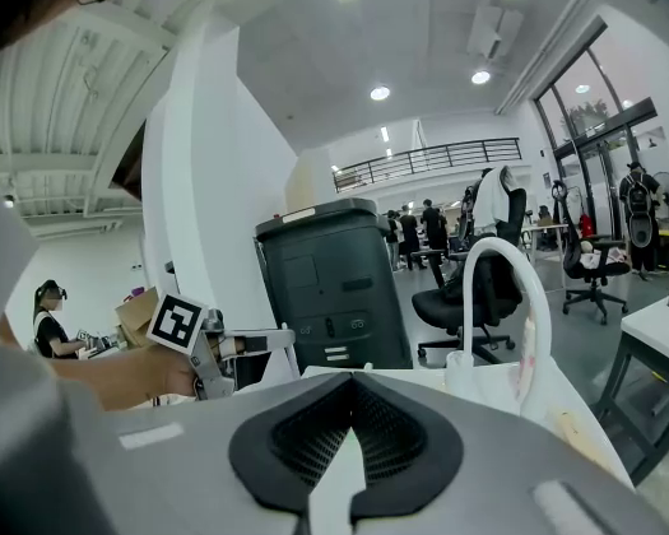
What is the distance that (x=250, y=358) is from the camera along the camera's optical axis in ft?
0.86

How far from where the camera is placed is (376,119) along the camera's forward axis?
499.8 cm

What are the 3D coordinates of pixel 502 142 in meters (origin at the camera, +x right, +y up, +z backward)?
(4.881, 3.930, -3.991)

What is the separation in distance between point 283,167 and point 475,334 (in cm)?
320.4

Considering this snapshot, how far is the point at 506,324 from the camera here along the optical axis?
120.9 cm

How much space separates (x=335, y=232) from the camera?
72.7 centimetres

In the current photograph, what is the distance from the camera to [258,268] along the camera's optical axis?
0.75m

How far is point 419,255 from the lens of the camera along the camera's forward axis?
125.1 cm

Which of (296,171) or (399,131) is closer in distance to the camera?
(296,171)

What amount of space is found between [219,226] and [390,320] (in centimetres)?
72.5

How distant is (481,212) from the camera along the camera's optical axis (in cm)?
91.2

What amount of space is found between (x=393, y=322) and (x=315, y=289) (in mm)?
348

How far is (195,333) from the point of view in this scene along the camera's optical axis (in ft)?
0.65

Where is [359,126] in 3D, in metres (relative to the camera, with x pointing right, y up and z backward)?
(0.690, 4.362, -5.252)

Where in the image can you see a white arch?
[542,315]

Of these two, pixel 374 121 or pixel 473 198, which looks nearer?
pixel 473 198

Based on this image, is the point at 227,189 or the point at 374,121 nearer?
the point at 227,189

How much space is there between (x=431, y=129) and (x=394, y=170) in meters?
1.75
